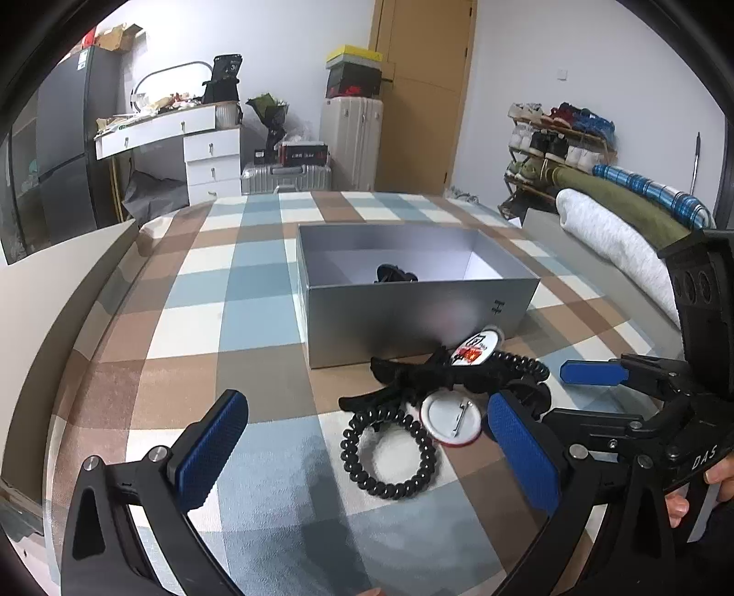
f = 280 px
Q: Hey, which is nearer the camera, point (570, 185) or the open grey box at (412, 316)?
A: the open grey box at (412, 316)
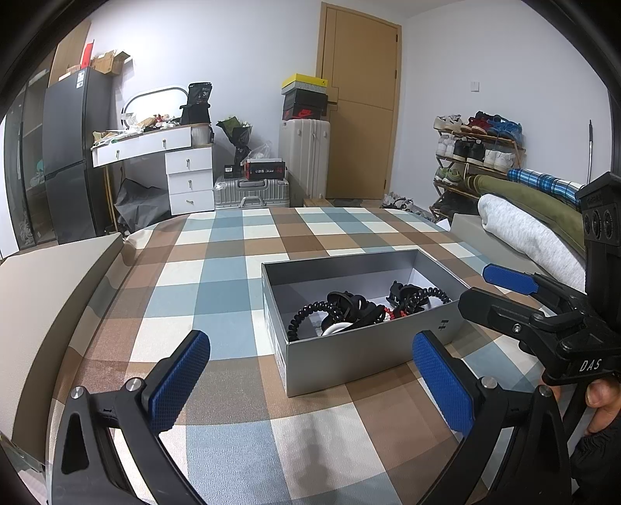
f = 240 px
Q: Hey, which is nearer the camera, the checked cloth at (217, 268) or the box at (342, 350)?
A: the box
